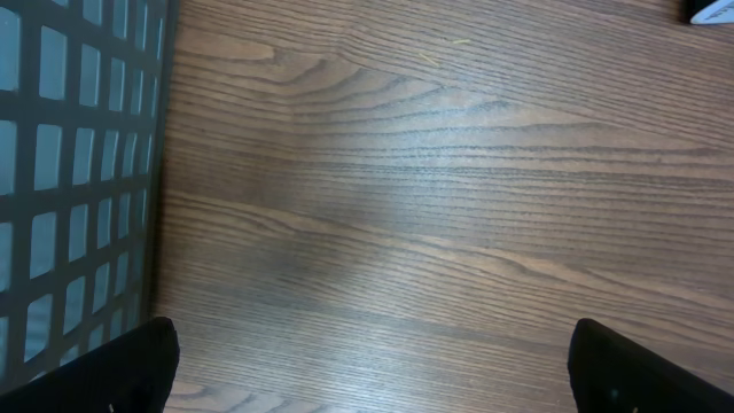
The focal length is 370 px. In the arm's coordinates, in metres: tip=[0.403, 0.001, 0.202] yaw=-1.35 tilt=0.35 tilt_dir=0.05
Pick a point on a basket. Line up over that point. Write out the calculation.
Basket: pixel (69, 172)
Going straight down, the gripper lands at: (352, 220)
Gap right in the picture ≈ -0.131 m
Gap up in the picture ≈ 0.041 m
Picture right, in the arm's axes = (cos(yaw), sin(yaw)) = (cos(-1.35), sin(-1.35)) = (0.219, -0.976)
Picture up, in the arm's axes = (-sin(yaw), cos(yaw)) = (0.976, 0.219)
Move = gap right × picture right + gap up × picture up = -0.131 × (0.219, -0.976) + 0.041 × (0.976, 0.219) = (0.011, 0.137) m
Goal = tip + move = (0.403, 0.001) + (0.011, 0.137) = (0.414, 0.138) m
Distance to move = √(0.011² + 0.137²) = 0.137 m
Lined up already (within 0.02 m)? 0.137 ≥ 0.02, so no
